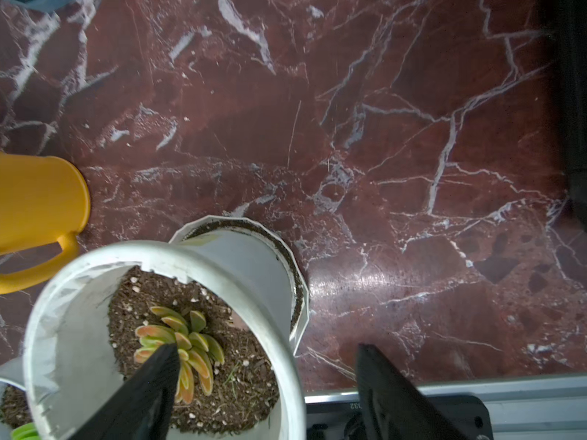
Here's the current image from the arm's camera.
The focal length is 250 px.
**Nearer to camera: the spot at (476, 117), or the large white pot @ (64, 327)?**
large white pot @ (64, 327)

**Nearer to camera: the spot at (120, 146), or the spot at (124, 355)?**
spot at (124, 355)

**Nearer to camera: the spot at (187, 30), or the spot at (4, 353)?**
spot at (187, 30)

